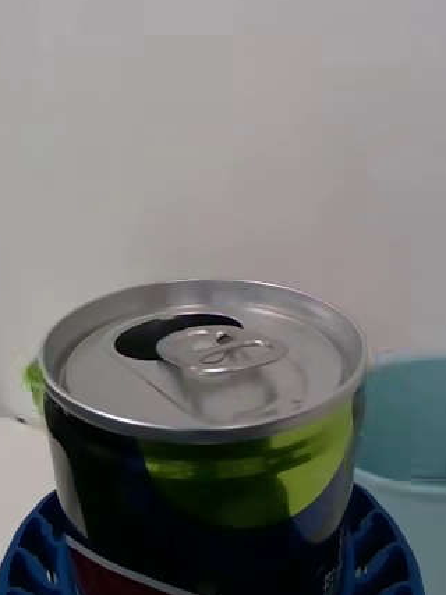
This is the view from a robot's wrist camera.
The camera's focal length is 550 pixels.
I need to know if point 396,216 is closer than 300 millimeters to the camera. (yes/no) no
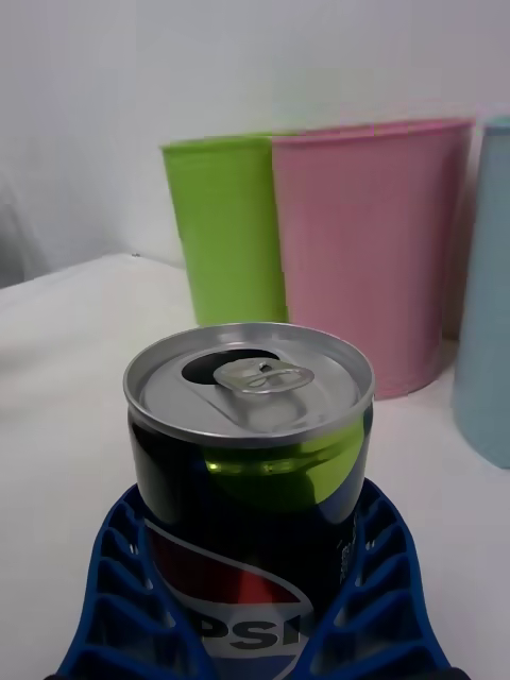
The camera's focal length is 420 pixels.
I need to know if point 74,472 is closer than 100 millimeters to the camera. (yes/no) no
